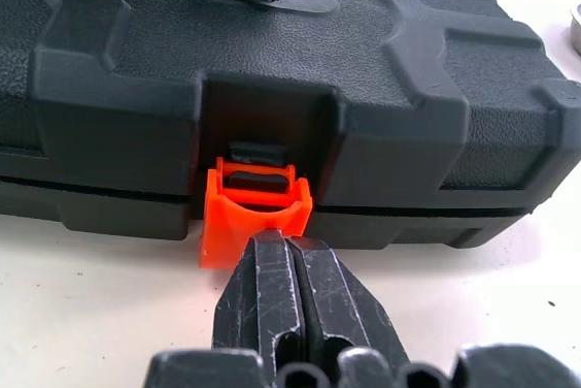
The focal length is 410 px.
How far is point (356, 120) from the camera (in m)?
0.11
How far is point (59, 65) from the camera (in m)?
0.10
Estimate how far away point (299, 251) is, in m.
0.09
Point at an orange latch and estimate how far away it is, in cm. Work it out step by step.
Location: (241, 208)
Edges: (203, 212), (308, 221)
Apparent size = √((308 − 203)² + (221 − 212)²) = 105 px
Actual size ≈ 2.9 cm
Distance from the camera = focal length × actual size / apparent size = 410 × 2.9 / 105 = 11.3 cm
